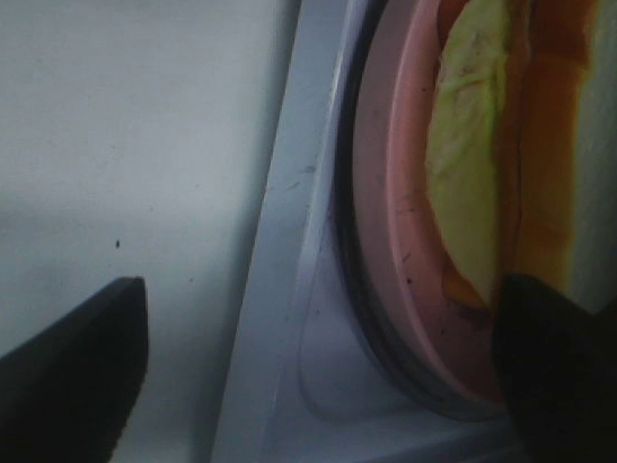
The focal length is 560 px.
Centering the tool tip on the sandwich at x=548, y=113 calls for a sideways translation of 0.077 meters to the right.
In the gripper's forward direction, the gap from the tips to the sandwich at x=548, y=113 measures 0.081 meters.
